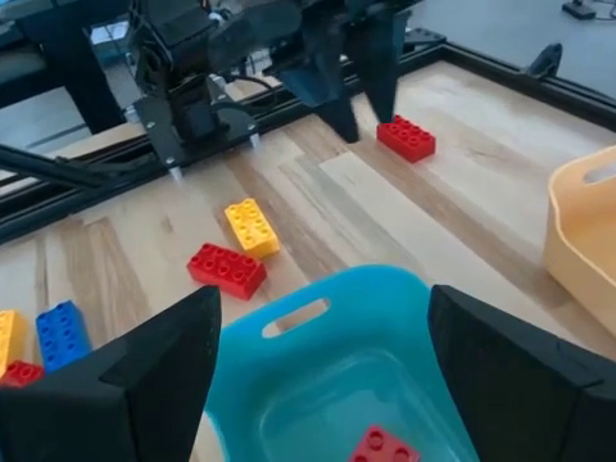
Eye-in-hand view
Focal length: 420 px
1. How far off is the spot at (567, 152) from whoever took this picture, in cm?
About 43.1 centimetres
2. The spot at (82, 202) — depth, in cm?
About 46.9 centimetres
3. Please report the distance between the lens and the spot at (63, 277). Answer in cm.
About 40.2 centimetres
